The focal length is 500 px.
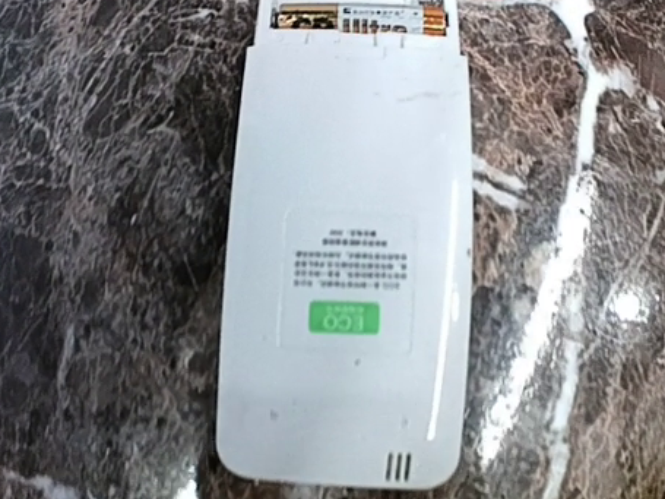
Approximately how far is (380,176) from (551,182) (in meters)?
0.05

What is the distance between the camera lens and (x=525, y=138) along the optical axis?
0.13 m

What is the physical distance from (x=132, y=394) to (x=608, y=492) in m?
0.13

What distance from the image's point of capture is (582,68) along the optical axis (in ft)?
0.43

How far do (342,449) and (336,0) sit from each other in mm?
109

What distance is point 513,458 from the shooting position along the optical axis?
11.6cm

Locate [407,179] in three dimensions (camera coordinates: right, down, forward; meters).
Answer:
(0.016, -0.016, 0.109)

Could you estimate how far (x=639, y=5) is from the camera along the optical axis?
134mm

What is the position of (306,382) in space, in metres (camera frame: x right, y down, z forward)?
(-0.005, 0.028, 0.103)

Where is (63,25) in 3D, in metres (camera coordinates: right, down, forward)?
(-0.087, -0.075, 0.138)

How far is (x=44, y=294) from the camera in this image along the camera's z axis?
0.411 feet

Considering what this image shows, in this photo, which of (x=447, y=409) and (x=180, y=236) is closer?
(x=447, y=409)

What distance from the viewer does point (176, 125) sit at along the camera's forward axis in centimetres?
13.1

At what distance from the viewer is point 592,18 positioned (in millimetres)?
133

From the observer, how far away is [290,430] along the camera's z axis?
0.10 metres

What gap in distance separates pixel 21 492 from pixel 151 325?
70mm

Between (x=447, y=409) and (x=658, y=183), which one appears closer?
(x=447, y=409)

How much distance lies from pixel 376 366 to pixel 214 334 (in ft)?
0.14

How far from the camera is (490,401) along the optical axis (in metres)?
0.12

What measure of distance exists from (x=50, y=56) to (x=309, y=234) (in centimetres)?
10.8
